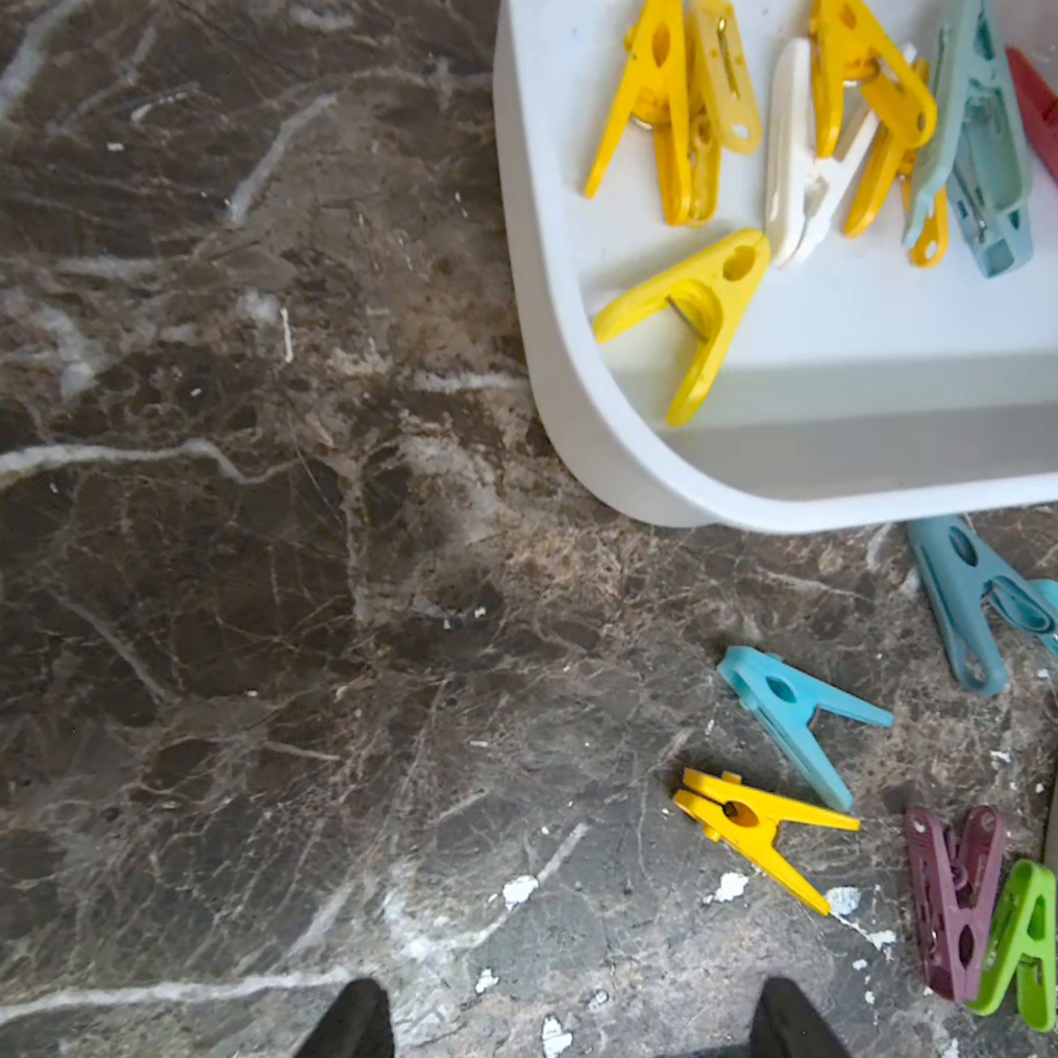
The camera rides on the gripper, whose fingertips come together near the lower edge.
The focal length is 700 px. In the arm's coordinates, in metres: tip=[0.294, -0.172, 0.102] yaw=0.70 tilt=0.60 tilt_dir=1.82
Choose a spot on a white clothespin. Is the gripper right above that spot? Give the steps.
White clothespin: at (809, 179)
Spot straight below the gripper: (466, 857)
Gap right in the picture ≈ 0.094 m
Gap up in the picture ≈ 0.177 m
Picture right, in the arm's axes = (cos(yaw), sin(yaw)) = (cos(0.70), sin(0.70)) = (0.765, 0.644)
Picture up, in the arm's axes = (-sin(yaw), cos(yaw)) = (-0.644, 0.765)
Move = gap right × picture right + gap up × picture up = 0.094 × (0.765, 0.644) + 0.177 × (-0.644, 0.765) = (-0.042, 0.196) m
New position = tip + move = (0.294, -0.172) + (-0.042, 0.196) = (0.252, 0.024) m
Length of the move = √((-0.042)² + 0.196²) = 0.200 m
Lined up (within 0.02 m)? 0.200 ≥ 0.02, so no
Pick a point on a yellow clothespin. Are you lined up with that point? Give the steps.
Yellow clothespin: at (739, 814)
Spot straight below the gripper: (466, 857)
Gap right in the picture ≈ 0.077 m
Gap up in the picture ≈ 0.007 m
Picture right, in the arm's axes = (cos(yaw), sin(yaw)) = (cos(0.70), sin(0.70)) = (0.765, 0.644)
Picture up, in the arm's axes = (-sin(yaw), cos(yaw)) = (-0.644, 0.765)
Move = gap right × picture right + gap up × picture up = 0.077 × (0.765, 0.644) + 0.007 × (-0.644, 0.765) = (0.054, 0.055) m
New position = tip + move = (0.294, -0.172) + (0.054, 0.055) = (0.348, -0.117) m
Length of the move = √(0.054² + 0.055²) = 0.077 m
Lined up (within 0.02 m)? 0.077 ≥ 0.02, so no
